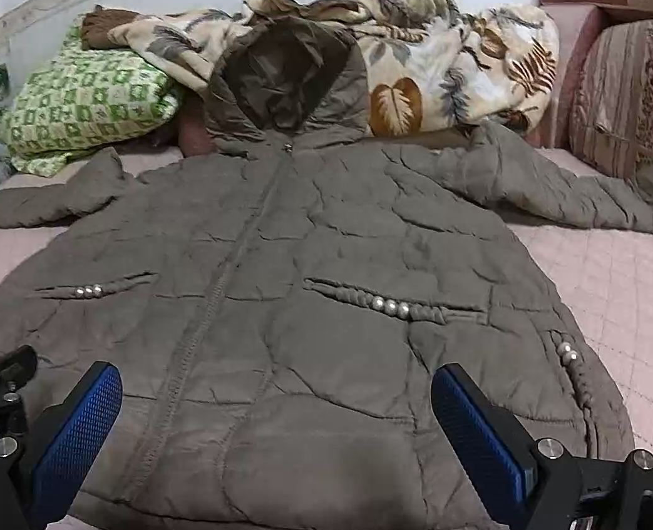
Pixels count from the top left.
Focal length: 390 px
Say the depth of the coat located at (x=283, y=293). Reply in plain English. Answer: The distance between the lens and the coat located at (x=283, y=293) is 28.3cm.
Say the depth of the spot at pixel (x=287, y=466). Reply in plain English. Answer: The distance between the lens and the spot at pixel (x=287, y=466) is 16.0cm.
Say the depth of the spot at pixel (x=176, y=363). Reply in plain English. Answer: The distance between the lens and the spot at pixel (x=176, y=363) is 22.1cm.
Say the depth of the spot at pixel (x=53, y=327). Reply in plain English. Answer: The distance between the lens and the spot at pixel (x=53, y=327) is 24.4cm.
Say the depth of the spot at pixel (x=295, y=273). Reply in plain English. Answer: The distance between the lens and the spot at pixel (x=295, y=273) is 30.6cm.
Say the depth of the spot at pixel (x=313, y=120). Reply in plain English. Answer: The distance between the lens and the spot at pixel (x=313, y=120) is 62.3cm.
